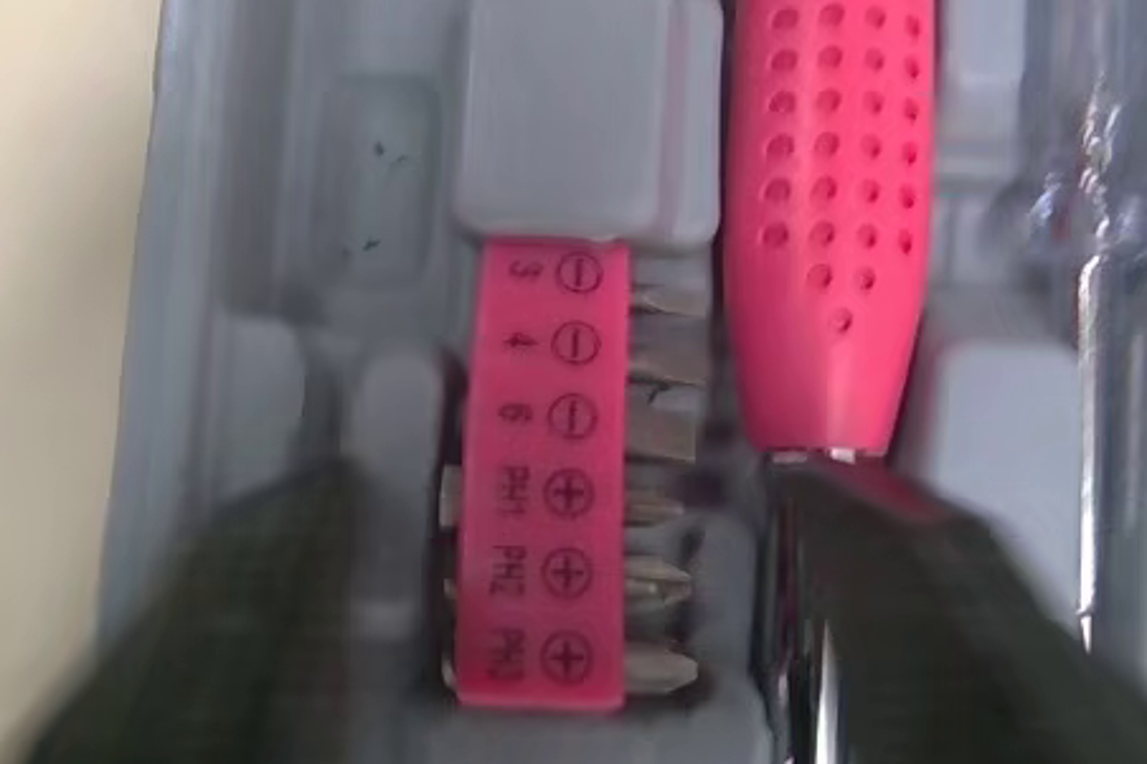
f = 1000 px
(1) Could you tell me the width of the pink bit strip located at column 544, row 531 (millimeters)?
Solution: Roughly 16 millimeters.
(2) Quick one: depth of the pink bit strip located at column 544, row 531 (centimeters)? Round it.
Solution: 10 centimeters.
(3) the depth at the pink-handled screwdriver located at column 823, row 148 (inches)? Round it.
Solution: That's 4 inches.
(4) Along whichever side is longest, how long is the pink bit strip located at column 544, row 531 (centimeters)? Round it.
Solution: close to 5 centimeters
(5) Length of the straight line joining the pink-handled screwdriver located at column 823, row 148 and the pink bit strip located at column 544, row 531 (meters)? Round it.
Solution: About 0.05 meters.
